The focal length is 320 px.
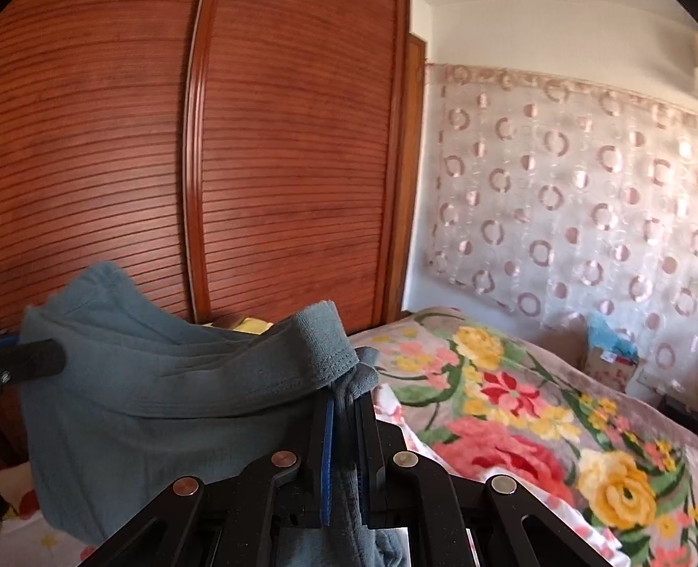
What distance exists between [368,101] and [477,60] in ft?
4.233

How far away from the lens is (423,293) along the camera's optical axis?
224.7cm

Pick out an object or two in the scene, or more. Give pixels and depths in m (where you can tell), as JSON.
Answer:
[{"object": "pants", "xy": [165, 403]}, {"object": "bed", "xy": [526, 429], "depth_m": 0.711}]

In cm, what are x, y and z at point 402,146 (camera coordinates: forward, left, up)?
(112.2, -19.9, 51.6)

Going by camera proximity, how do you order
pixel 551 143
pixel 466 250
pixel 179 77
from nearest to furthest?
1. pixel 179 77
2. pixel 551 143
3. pixel 466 250

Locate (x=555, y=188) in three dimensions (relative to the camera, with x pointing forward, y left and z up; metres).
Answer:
(1.451, -1.119, 0.553)

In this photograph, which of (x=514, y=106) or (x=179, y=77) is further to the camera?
(x=514, y=106)

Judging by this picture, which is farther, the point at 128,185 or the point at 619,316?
the point at 619,316

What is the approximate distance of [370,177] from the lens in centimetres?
107.1

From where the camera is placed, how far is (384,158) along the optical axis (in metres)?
1.089

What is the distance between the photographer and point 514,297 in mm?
1747

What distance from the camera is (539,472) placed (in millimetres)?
571

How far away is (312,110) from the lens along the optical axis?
83.6cm

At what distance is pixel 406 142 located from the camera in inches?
46.13

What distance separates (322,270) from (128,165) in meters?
0.676

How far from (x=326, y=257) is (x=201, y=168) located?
0.497m

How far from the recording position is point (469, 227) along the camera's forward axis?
6.241 ft

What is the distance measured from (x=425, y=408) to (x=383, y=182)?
769mm
